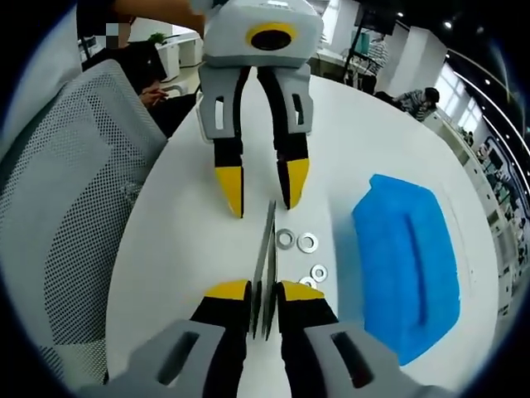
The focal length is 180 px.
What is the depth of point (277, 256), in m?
0.14
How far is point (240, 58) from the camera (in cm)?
8.8
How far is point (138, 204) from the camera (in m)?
0.15
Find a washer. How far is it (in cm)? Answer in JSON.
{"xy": [310, 249], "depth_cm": 14.7}
